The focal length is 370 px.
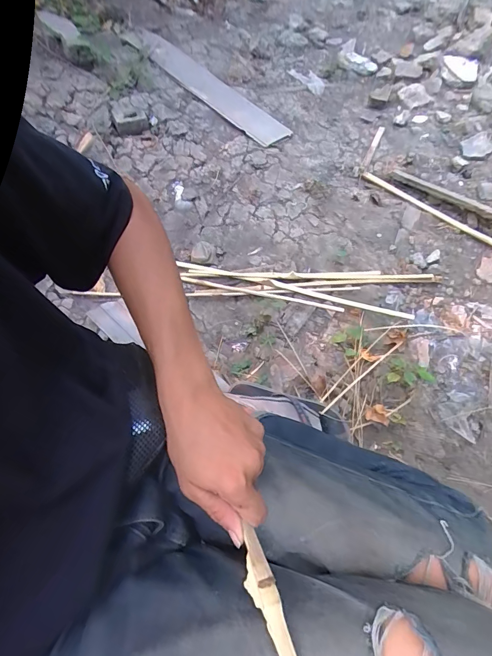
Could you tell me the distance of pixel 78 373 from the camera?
0.360 meters

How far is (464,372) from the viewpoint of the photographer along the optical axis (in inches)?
33.52

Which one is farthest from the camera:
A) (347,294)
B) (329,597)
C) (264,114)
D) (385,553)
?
(264,114)

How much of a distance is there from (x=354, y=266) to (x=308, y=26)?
97.4 centimetres

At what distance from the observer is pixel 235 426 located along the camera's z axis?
337 mm

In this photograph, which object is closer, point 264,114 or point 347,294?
point 347,294

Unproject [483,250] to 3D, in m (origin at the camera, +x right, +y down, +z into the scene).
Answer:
(0.631, -0.207, 0.994)

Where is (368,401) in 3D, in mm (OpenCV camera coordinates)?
(271, 163, 826)

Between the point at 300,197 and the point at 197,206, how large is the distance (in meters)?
0.289

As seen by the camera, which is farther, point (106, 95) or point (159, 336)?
point (106, 95)

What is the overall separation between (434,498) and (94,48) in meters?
1.556

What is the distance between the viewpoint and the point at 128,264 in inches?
15.12

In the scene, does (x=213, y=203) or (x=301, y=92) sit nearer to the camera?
(x=213, y=203)

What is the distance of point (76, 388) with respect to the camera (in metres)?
0.355

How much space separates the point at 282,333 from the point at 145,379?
18.69 inches

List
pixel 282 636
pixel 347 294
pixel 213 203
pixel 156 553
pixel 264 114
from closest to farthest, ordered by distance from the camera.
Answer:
pixel 282 636 < pixel 156 553 < pixel 347 294 < pixel 213 203 < pixel 264 114

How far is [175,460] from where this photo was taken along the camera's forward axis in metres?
0.333

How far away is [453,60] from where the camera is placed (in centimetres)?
123.5

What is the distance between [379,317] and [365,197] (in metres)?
0.390

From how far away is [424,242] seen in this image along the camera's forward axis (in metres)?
0.997

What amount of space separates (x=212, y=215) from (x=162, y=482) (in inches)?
30.53

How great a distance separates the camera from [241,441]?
32.7 cm

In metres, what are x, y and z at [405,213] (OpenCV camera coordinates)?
(0.446, -0.321, 1.044)
